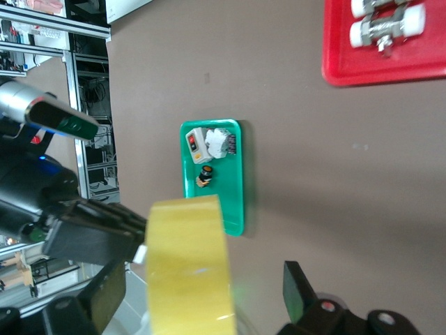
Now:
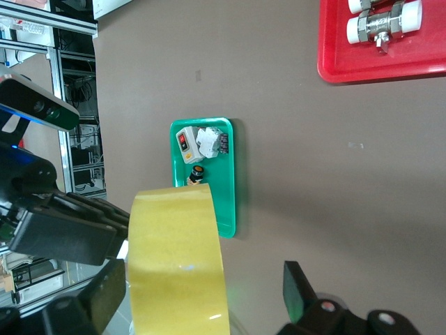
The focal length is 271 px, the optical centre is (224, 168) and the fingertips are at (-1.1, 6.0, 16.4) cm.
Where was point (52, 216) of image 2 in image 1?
[78, 223]
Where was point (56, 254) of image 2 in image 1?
[82, 257]
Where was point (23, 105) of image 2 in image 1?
[50, 121]
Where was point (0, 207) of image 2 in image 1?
[32, 214]
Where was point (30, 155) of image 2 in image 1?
[56, 165]
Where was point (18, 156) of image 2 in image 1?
[46, 167]
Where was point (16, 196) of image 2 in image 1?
[46, 204]
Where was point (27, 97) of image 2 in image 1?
[54, 115]
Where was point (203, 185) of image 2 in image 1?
[212, 196]
